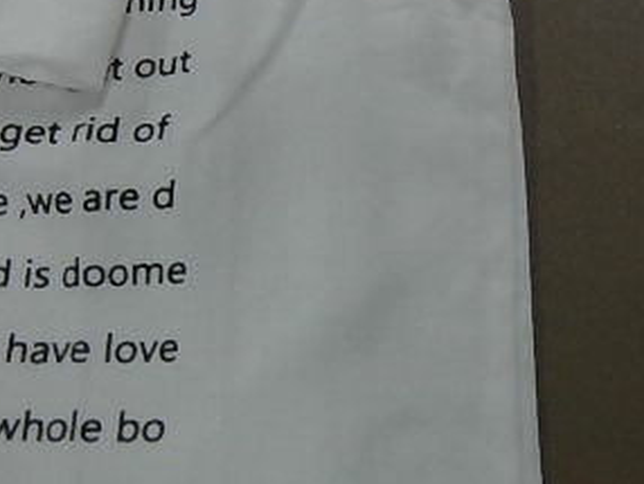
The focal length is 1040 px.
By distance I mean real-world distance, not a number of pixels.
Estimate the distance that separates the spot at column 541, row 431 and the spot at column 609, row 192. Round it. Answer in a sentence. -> The vector from the spot at column 541, row 431 to the spot at column 609, row 192 has a length of 0.07 m.
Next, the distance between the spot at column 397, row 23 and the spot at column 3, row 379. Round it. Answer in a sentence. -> A string stretched from the spot at column 397, row 23 to the spot at column 3, row 379 would measure 0.16 m.
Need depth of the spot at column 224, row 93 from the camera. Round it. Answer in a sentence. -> Relative to the camera, the spot at column 224, row 93 sits at a depth of 0.33 m.
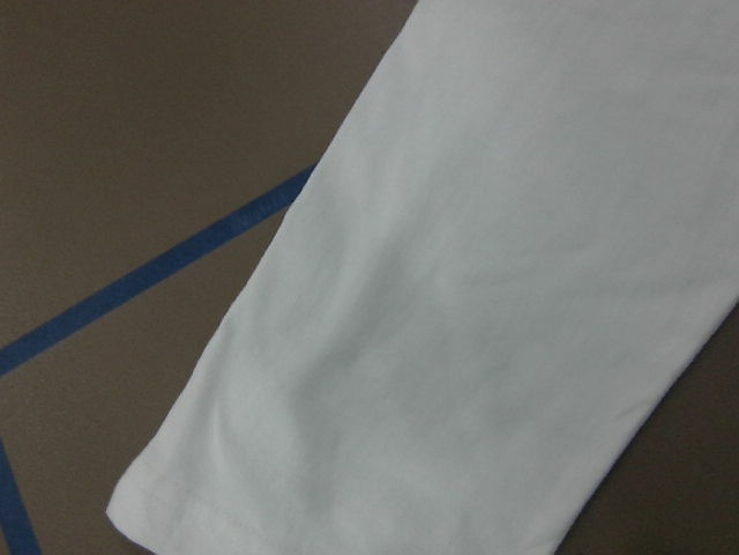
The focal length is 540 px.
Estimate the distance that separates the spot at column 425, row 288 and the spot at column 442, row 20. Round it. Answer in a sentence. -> The vector from the spot at column 425, row 288 to the spot at column 442, row 20 has a length of 0.11 m.
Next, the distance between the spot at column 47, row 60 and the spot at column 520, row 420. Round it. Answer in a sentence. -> A string stretched from the spot at column 47, row 60 to the spot at column 520, row 420 would measure 0.24 m.
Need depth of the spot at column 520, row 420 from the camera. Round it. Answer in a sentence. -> Relative to the camera, the spot at column 520, row 420 sits at a depth of 0.18 m.
